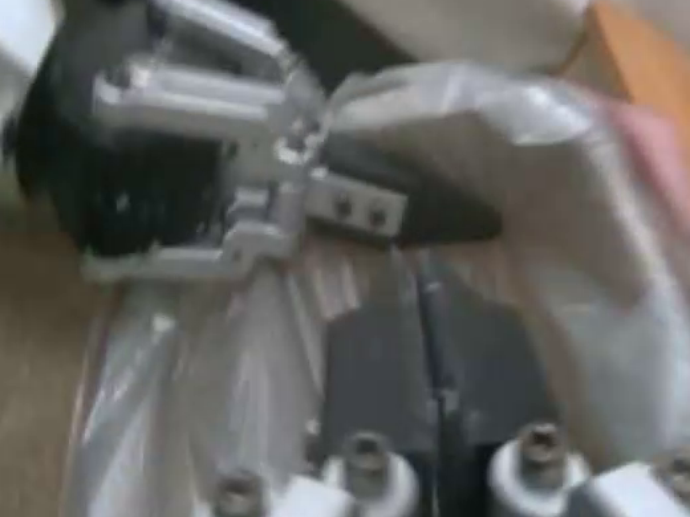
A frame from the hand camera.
From where the picture was taken, pixel 201,165 is about 215 millimeters away.
Weighing pixel 9,105 against pixel 335,44 for camera distance, the nearer is pixel 9,105.
In this image, the depth of pixel 280,12 is roughly 579 millimeters.
